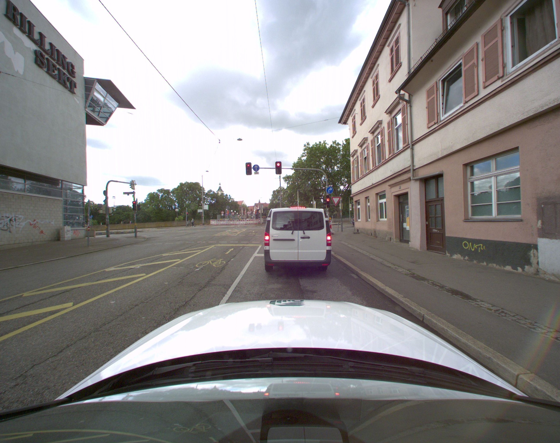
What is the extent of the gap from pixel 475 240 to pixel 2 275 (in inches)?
575

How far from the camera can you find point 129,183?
26.0 meters

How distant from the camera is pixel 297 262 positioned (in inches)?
215

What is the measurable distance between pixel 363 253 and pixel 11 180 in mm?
21144

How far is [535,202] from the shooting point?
4.89m

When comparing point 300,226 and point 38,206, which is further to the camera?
point 38,206

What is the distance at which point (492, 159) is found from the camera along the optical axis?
6032 mm

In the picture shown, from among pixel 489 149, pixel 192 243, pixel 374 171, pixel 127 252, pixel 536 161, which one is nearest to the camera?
pixel 536 161

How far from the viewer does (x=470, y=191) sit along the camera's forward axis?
22.2ft

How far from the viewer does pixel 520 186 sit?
520cm

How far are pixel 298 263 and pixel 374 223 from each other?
1070 centimetres

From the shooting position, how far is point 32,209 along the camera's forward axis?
47.0ft

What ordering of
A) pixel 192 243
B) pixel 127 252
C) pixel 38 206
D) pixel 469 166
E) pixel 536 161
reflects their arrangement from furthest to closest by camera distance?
pixel 38 206, pixel 192 243, pixel 127 252, pixel 469 166, pixel 536 161

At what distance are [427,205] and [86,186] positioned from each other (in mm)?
25270

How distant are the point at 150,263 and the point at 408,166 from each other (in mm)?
11332

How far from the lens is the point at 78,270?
6.77 metres

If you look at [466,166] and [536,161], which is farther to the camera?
[466,166]

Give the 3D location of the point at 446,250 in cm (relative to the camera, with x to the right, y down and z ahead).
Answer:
(597, 110, 772)

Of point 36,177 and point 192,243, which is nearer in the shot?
point 192,243

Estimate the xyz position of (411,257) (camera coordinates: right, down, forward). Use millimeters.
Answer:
(4696, 1332, 7691)

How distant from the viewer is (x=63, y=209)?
1703cm

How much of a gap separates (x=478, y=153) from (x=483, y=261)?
3168 millimetres

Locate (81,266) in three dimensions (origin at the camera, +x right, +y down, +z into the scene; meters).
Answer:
(-7.14, 1.60, 7.38)
